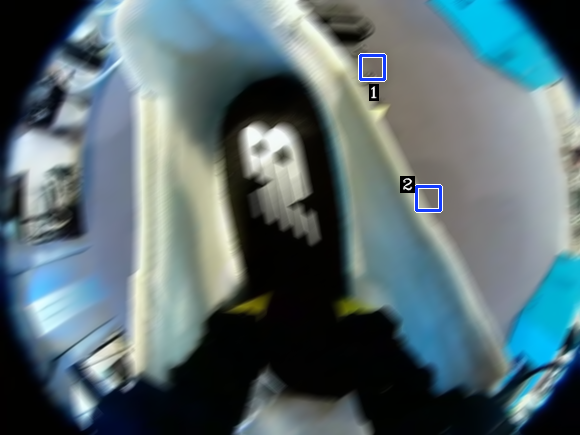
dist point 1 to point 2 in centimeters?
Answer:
11.6
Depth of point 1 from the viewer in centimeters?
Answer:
11.0
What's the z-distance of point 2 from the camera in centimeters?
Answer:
12.0
